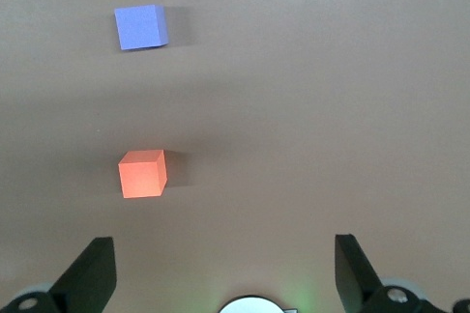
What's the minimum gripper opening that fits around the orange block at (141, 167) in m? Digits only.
0.073
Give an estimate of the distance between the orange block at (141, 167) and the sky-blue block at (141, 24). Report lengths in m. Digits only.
0.225
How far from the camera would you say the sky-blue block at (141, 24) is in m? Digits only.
0.545
